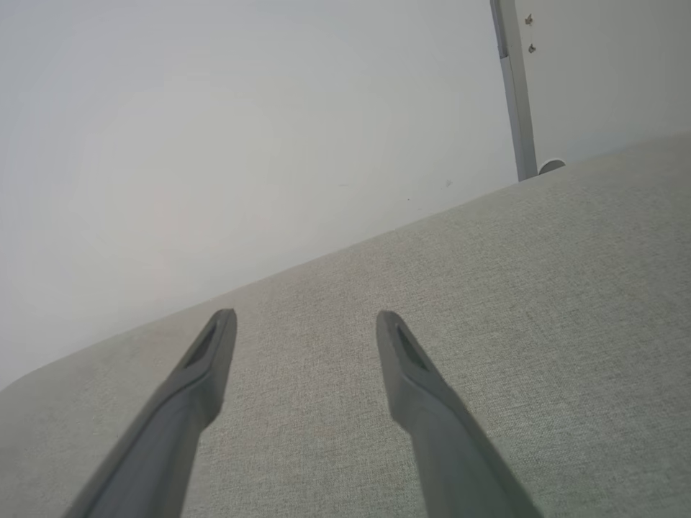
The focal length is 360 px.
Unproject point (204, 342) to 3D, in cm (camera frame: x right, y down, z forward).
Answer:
(-3.7, 2.2, 8.9)

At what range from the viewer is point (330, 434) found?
8.68 inches

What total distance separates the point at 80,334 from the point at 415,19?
0.82 meters

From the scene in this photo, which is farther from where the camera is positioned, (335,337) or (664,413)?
(335,337)

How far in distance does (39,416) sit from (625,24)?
3.083ft

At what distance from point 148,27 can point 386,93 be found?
0.34m

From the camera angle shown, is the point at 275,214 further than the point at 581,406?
Yes

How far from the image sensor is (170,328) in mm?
437

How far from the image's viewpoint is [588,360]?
0.21 meters

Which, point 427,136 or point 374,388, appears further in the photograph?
point 427,136

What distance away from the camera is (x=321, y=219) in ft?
2.04

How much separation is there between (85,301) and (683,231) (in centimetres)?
84.2

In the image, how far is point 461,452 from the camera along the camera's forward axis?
66 mm

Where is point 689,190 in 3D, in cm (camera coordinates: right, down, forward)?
(27.6, -5.5, 31.0)

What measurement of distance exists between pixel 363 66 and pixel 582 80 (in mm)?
329

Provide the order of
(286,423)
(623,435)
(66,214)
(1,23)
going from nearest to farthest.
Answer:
(623,435) < (286,423) < (1,23) < (66,214)

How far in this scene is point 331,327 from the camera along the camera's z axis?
0.31m

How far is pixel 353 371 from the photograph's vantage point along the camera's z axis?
258mm

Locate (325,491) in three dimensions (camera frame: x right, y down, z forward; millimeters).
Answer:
(-11, 132, 192)

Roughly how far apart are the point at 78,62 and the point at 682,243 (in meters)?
0.68

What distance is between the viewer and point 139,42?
46.3 cm

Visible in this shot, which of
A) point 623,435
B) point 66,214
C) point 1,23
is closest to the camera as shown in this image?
point 623,435

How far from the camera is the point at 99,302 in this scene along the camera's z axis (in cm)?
64.3
